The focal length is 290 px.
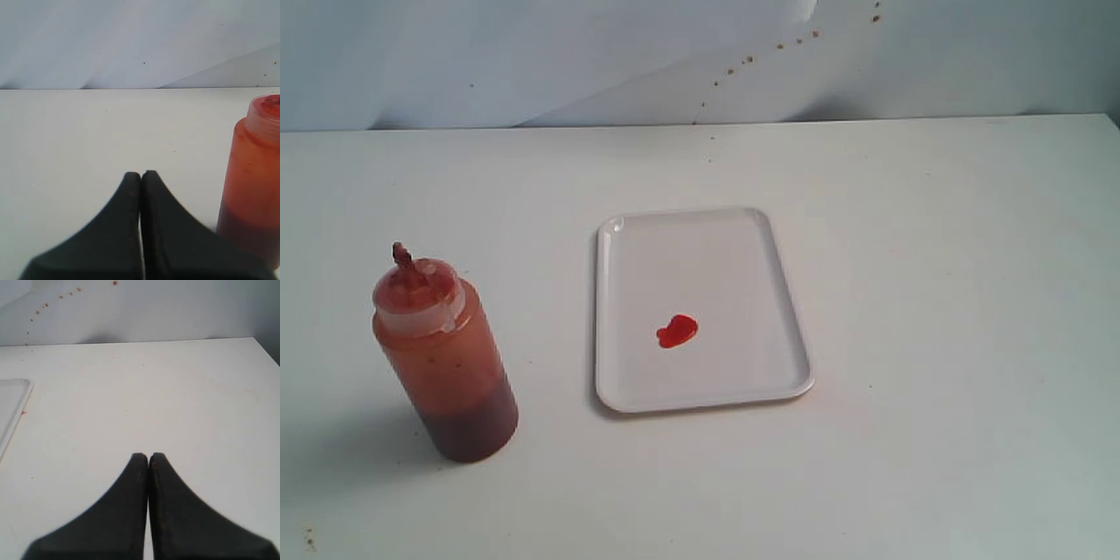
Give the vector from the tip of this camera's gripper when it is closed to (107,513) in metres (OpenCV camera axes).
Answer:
(-0.011, -0.006, -0.049)

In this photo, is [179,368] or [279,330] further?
[279,330]

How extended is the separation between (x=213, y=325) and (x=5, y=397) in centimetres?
52.2

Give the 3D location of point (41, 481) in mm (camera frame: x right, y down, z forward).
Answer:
(-125, 79, 374)

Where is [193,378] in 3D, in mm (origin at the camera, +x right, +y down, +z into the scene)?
(109, -84, 583)

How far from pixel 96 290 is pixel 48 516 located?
0.551 meters

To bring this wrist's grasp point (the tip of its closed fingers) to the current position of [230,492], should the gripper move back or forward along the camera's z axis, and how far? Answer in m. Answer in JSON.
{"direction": "forward", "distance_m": 0.230}

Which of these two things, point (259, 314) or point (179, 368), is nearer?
point (179, 368)

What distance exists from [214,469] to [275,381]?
28.6 centimetres

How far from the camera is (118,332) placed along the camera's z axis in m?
0.753

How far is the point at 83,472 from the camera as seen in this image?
384mm

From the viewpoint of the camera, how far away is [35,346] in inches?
29.51

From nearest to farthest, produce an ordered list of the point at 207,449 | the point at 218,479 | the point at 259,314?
the point at 218,479, the point at 207,449, the point at 259,314

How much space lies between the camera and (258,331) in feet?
2.413

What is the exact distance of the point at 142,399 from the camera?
0.525 meters

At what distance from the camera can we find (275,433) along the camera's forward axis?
1.433 ft

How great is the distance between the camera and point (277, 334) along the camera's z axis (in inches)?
28.97

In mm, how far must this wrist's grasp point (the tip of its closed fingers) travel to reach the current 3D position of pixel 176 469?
269

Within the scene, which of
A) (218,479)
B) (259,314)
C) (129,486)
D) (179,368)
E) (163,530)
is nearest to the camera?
(163,530)

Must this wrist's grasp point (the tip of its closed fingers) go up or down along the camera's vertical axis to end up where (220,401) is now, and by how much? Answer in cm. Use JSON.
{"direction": "up", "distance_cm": 6.2}

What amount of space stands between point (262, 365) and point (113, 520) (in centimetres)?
63.3

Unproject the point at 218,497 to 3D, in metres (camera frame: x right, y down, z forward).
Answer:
(0.092, 0.092, 0.346)

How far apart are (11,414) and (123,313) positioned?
1.275 feet

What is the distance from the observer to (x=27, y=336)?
0.751 meters

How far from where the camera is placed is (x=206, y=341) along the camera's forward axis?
0.743 meters

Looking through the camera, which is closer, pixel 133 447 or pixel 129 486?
pixel 129 486

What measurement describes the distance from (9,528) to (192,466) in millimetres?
228
